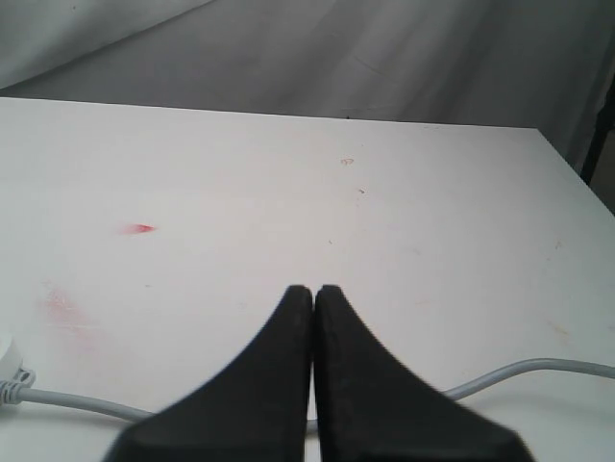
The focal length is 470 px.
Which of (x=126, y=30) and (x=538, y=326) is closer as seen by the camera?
(x=538, y=326)

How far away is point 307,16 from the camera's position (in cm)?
88.3

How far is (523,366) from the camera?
326 mm

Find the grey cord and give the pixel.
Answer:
(538, 365)

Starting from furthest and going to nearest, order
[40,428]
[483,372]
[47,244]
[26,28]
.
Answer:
[26,28] → [47,244] → [483,372] → [40,428]

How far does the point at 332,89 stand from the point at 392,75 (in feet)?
0.403

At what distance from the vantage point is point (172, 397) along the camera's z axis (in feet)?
0.984

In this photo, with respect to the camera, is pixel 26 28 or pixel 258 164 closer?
pixel 258 164

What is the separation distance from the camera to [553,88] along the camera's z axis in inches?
37.28

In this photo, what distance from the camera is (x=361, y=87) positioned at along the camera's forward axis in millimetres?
957

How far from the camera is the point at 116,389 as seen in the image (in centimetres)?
30.3

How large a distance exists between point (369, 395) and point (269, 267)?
34.1cm

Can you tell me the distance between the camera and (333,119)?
66.9 centimetres

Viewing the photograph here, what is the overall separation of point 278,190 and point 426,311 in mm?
209

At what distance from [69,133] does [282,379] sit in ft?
1.973

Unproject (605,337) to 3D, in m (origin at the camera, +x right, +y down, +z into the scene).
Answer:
(0.226, 0.097, 0.362)

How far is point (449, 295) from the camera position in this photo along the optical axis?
1.276 feet

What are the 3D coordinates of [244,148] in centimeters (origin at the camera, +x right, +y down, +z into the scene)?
(-7.6, -7.4, 58.2)
